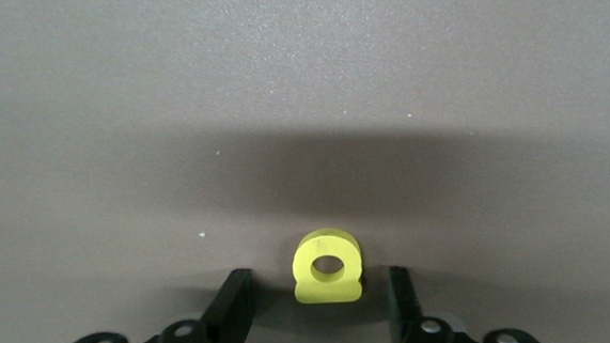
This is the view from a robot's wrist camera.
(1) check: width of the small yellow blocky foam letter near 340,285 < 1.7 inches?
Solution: Yes.
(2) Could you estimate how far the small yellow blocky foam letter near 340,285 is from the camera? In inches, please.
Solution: 6
